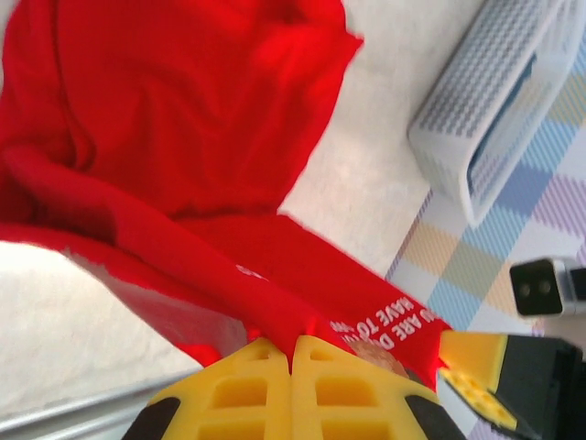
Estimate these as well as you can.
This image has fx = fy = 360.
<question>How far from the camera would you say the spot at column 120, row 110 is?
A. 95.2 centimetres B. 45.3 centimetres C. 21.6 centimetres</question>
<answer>C</answer>
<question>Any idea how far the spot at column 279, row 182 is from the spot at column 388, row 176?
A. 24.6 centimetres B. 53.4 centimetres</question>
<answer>A</answer>
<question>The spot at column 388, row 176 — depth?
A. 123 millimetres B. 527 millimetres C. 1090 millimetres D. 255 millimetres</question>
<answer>B</answer>
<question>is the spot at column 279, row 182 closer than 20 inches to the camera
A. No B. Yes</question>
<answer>B</answer>
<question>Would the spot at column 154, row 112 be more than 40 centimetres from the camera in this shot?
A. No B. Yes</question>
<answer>A</answer>
